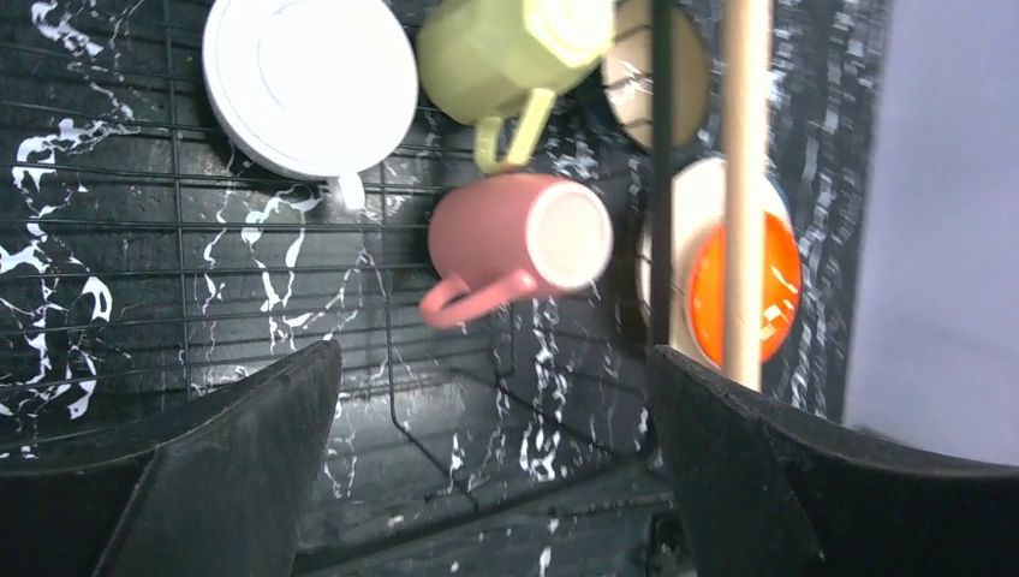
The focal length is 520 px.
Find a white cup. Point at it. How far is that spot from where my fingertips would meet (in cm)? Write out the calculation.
Where the fingertips would meet: at (491, 355), depth ~ 14.9 cm
White cup: at (305, 59), depth ~ 25.6 cm
Forward = object depth - fingertip depth = 25.6 - 14.9 = 10.7 cm
Right of the fingertips ~ -9.4 cm
Down from the fingertips ~ -13.4 cm
Straight-line distance = sqrt(forward**2 + right**2 + down**2) = sqrt(10.7**2 + (-9.4)**2 + (-13.4)**2) = 19.6 cm
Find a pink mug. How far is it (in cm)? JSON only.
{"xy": [522, 225], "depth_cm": 27.2}
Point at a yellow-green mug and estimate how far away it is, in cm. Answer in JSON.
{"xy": [507, 51], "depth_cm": 26.7}
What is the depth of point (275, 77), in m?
0.251
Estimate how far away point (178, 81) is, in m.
0.294
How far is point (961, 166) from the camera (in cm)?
63.2
